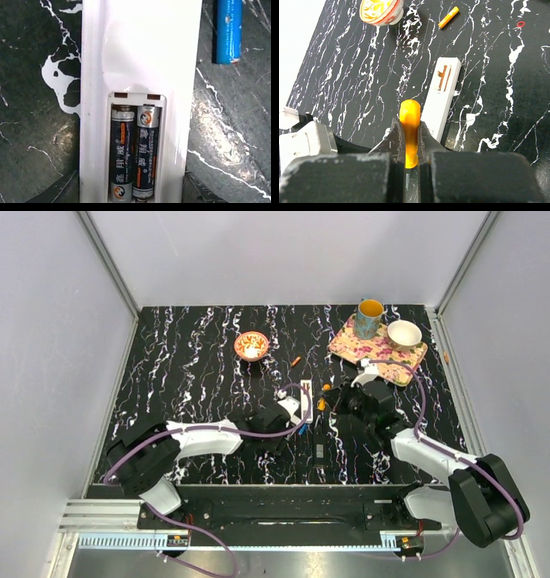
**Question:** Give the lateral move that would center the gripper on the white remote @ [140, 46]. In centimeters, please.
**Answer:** 0.4cm right

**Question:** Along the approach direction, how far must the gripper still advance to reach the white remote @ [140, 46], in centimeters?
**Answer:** 2.2cm

